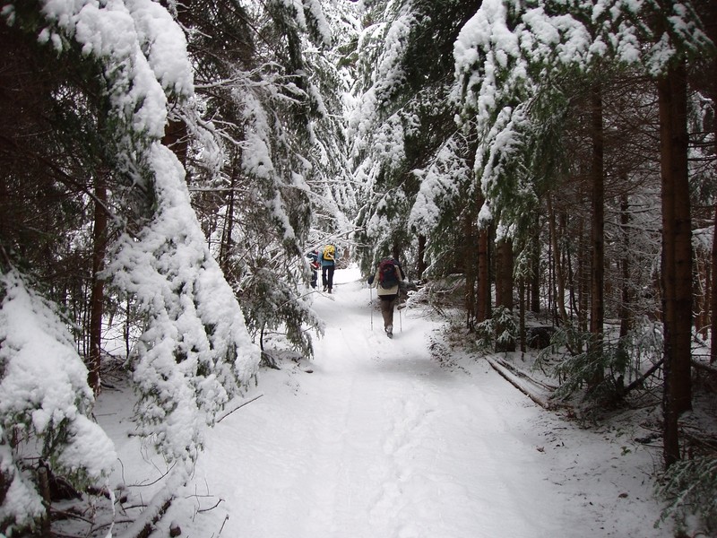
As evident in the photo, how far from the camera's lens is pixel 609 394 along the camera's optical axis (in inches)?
218

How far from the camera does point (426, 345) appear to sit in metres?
11.7

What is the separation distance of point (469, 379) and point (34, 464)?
22.5 feet

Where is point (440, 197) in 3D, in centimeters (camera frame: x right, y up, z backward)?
(160, 139, -876)

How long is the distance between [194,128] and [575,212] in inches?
331

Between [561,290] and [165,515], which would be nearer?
[165,515]

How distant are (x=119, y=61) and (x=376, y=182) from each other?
7977mm

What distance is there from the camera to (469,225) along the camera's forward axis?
11086 mm

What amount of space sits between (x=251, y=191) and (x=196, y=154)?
6.04 feet

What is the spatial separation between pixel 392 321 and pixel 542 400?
6374 millimetres

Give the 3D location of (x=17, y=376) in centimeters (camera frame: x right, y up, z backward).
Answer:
(-159, -50, -209)

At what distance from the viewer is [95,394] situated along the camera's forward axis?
462 cm

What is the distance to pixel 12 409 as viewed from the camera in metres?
2.04

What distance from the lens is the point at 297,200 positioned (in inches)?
271

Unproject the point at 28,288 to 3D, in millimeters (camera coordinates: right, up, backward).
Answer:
(-1875, -109, -2545)

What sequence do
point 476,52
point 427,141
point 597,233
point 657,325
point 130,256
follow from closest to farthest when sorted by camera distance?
1. point 130,256
2. point 476,52
3. point 657,325
4. point 597,233
5. point 427,141

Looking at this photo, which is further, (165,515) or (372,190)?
(372,190)

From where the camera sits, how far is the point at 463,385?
8.23 m

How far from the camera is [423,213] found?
862 centimetres

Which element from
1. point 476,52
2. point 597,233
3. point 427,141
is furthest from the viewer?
point 427,141

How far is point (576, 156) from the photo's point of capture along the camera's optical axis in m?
6.61

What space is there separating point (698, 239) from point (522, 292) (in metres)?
4.56
